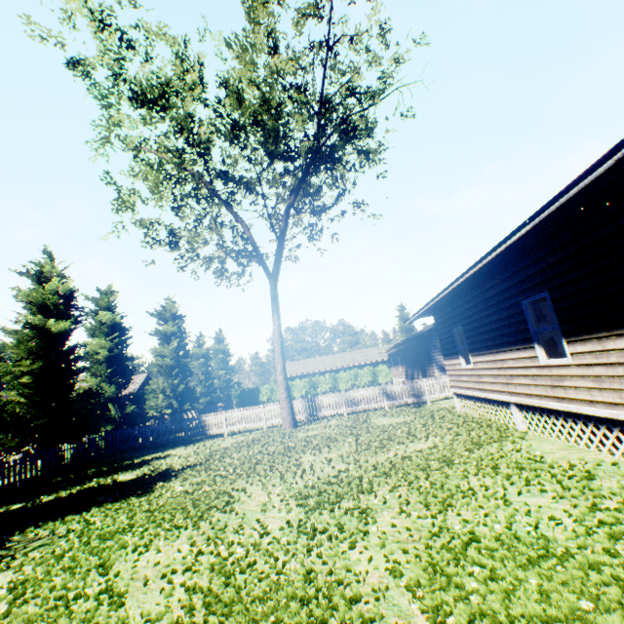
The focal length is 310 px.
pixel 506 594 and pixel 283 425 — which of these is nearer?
pixel 506 594

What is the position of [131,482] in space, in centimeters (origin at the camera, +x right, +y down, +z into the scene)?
(-630, 593, 1087)

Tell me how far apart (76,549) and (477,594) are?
6875 mm

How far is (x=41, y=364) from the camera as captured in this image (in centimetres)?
1677

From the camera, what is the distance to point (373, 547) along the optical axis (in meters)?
4.43

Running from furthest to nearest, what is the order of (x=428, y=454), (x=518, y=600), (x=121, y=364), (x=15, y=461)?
(x=121, y=364), (x=15, y=461), (x=428, y=454), (x=518, y=600)

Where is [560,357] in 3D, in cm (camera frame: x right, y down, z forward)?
(1103, 202, 1388)

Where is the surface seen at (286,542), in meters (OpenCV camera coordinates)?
(-0.41, 3.69, 4.99)

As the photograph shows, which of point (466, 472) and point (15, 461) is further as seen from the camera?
point (15, 461)

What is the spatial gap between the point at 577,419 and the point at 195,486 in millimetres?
9719

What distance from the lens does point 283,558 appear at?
180 inches

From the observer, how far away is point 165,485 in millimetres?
9750

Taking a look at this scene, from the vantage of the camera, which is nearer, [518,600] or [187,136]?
[518,600]

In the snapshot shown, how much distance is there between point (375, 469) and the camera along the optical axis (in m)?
7.75

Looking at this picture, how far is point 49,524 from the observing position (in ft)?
24.9

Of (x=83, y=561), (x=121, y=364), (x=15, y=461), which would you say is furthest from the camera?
(x=121, y=364)

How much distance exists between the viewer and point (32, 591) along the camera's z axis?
4707 mm

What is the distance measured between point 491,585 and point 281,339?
15.3 m

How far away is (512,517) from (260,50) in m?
20.8

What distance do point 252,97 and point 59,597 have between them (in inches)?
746

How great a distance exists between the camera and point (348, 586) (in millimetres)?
3727

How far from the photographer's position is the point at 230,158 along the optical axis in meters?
18.4

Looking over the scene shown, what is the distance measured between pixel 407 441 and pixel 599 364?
18.5ft
